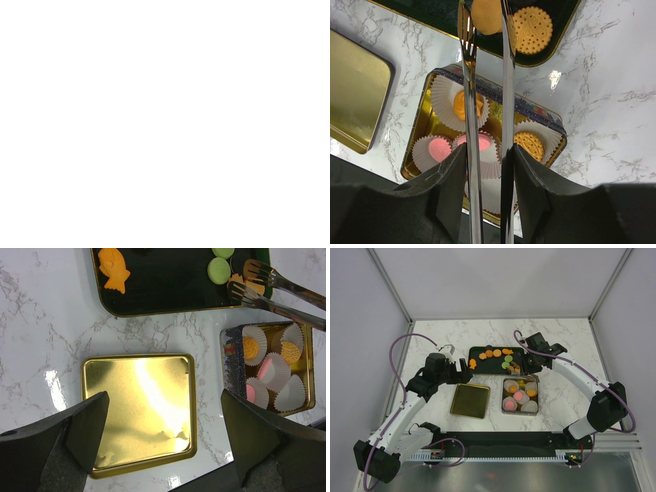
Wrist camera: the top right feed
From the fingertips, how far forward (along the gripper axis) is the open tin at <546, 118> (centimetres)? No need to be exact.
=> 7
Tell me the sideways distance I'd have to cover to line up with the dark tray at <563, 15>. Measure in centimetres. No need to be exact.
=> 8 to the right
How far away from the fingertips is the pale orange cookie at <485, 15> (centimetres)? No need to be exact.
=> 15
